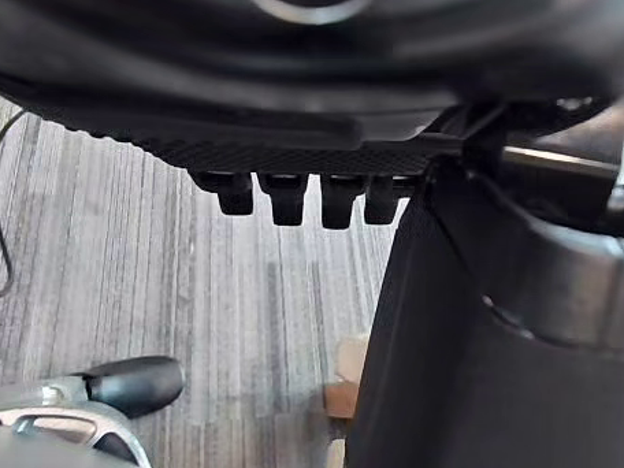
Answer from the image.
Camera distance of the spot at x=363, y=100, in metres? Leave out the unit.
0.055

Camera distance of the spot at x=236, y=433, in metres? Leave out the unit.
0.559

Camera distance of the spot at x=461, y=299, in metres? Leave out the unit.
0.053

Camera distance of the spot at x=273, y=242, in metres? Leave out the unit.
0.661

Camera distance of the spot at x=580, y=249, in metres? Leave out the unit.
0.046

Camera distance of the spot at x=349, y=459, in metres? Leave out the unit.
0.076

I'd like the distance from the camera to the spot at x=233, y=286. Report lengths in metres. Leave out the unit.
0.622

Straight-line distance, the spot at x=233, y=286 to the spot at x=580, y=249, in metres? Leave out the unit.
0.601

